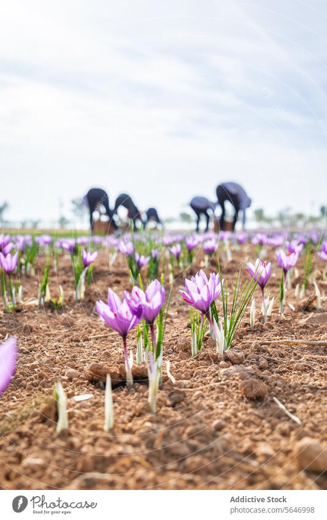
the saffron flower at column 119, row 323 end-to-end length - 12.0 cm.
